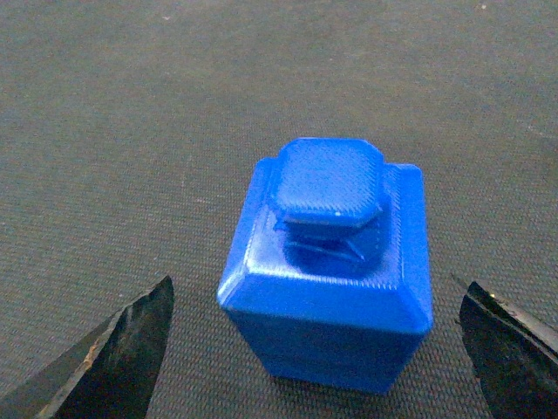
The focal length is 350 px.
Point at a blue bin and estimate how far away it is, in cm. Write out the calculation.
Position in the image: (324, 291)
Opposite edges: (232, 243), (429, 276)
Size in the image = √((429 − 232)² + (276 − 243)²) = 200 px
Physical size ≈ 4.4 cm
Depth = focal length × physical size ÷ size in the image = 350 × 4.4 ÷ 200 = 7.7 cm
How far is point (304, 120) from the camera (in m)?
0.222
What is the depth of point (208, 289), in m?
0.157
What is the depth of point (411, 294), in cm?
7.1
